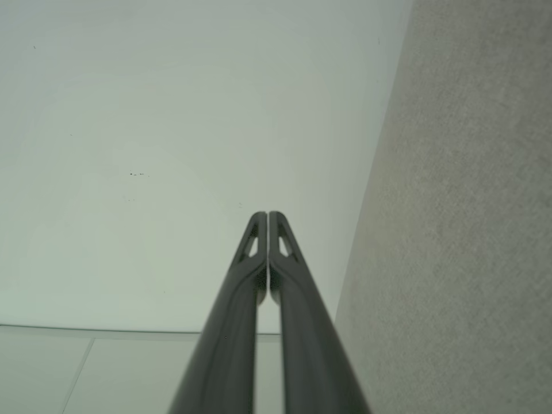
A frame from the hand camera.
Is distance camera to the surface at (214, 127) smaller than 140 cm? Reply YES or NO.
YES
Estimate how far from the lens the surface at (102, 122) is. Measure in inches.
Around 23.5 in.
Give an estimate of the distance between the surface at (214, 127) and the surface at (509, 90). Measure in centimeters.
About 52.8 cm, straight-line.
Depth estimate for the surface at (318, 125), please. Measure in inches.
Approximately 23.6 in.
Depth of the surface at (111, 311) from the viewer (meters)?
Around 1.022 m.
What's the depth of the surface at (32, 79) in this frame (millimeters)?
542 mm or so.
